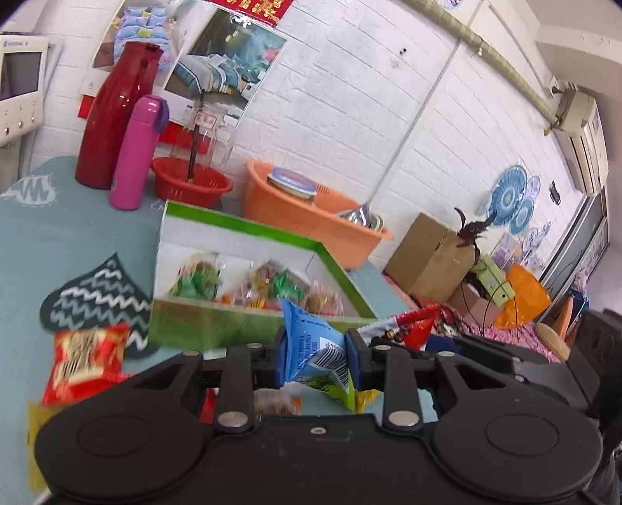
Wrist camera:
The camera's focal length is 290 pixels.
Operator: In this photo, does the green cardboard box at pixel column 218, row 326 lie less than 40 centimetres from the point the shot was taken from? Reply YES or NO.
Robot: YES.
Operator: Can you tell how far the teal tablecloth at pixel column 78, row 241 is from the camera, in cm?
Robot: About 29.1 centimetres.
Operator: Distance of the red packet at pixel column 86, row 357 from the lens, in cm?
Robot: About 15.4 centimetres.
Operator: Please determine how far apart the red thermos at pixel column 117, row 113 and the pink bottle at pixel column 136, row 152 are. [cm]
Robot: About 11.4 centimetres.
